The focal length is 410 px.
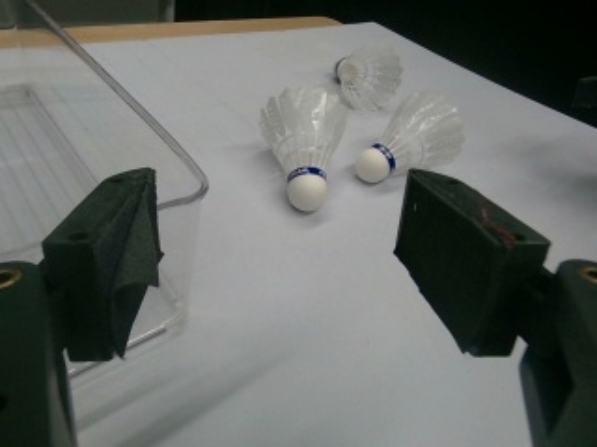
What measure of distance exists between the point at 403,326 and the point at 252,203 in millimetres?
116

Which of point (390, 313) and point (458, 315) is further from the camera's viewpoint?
point (390, 313)

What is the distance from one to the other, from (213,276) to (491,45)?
24.96 inches

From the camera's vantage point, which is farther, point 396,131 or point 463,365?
point 396,131

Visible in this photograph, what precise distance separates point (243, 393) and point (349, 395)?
47 millimetres

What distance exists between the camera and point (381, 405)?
0.589 feet

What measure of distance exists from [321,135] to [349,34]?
1.309 feet

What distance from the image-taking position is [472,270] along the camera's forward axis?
0.086 meters

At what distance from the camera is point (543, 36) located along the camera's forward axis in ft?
1.951

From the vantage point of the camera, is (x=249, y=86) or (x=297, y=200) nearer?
(x=297, y=200)

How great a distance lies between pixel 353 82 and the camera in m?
0.424

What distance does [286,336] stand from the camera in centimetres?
19.2

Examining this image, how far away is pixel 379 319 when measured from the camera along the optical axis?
0.708 feet

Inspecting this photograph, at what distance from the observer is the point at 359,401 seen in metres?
0.178

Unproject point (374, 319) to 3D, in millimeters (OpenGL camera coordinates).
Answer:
(39, -50, -215)

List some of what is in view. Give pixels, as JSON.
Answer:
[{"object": "clear plastic tray", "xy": [172, 151]}]

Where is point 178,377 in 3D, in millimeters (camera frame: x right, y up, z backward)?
(-50, -64, -163)

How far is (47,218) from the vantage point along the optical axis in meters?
0.206
